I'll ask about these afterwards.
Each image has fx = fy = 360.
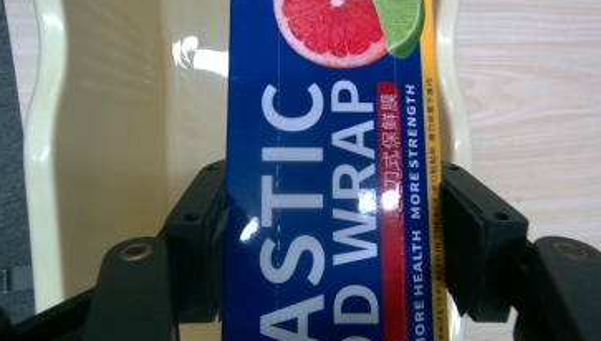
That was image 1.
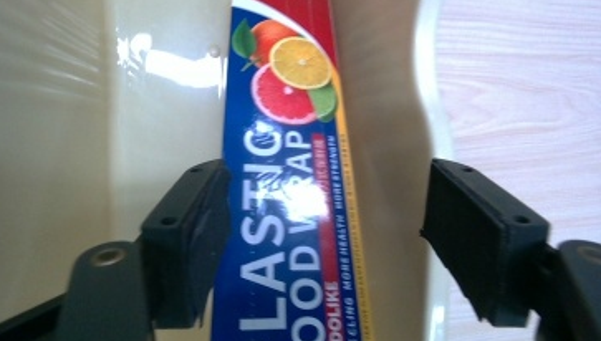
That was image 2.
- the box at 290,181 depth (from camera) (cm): 13.3
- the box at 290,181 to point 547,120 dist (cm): 30.6
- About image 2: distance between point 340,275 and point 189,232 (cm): 7.5
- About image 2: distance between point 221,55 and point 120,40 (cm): 6.7
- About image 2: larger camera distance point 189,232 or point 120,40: point 120,40
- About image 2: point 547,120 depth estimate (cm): 33.0
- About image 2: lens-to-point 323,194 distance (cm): 13.7
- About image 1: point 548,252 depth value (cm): 6.6
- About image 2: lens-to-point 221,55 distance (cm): 25.3
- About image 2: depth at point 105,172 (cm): 23.1
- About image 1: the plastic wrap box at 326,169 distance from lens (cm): 8.7
